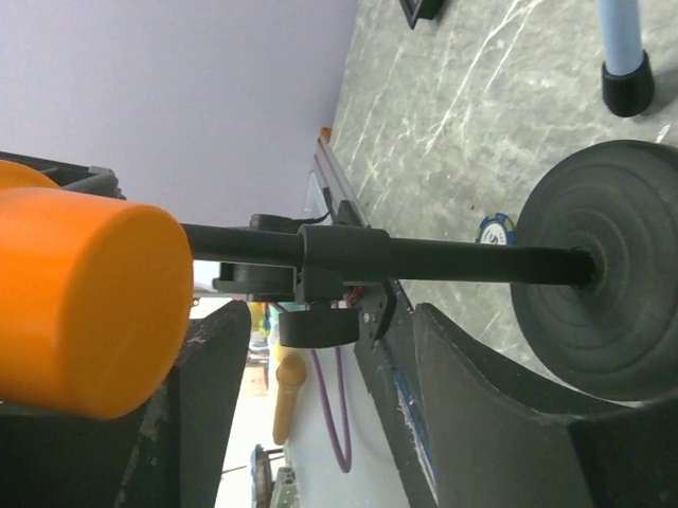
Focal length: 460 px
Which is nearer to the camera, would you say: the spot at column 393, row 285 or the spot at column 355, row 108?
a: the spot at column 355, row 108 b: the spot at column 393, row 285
b
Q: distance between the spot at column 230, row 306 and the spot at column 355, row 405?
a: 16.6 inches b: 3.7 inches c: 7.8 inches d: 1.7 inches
a
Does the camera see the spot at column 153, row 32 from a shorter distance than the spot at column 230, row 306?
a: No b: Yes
a
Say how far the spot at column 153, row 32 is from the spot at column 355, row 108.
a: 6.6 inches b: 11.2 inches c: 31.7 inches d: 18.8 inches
b
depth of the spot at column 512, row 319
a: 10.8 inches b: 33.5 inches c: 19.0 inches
a
